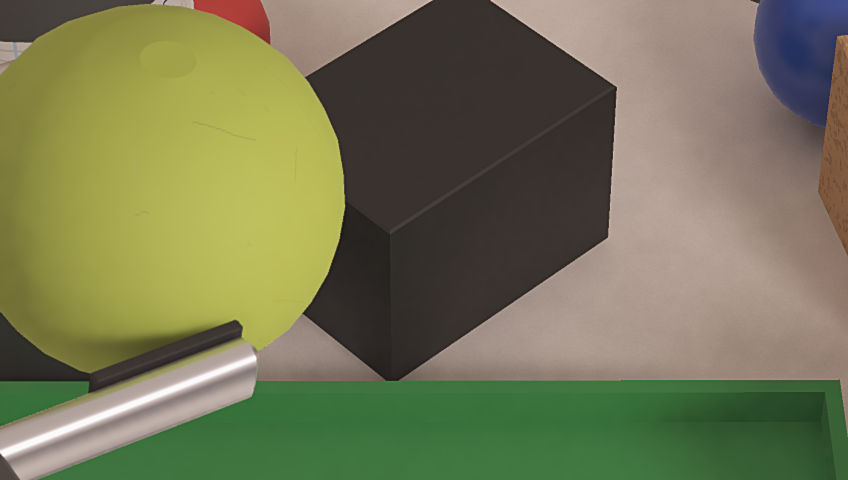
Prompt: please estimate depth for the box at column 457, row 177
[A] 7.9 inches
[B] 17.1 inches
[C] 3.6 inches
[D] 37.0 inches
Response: D

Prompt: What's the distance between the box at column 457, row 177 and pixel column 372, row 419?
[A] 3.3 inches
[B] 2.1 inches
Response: A

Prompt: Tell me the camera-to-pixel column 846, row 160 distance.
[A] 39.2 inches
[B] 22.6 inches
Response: A

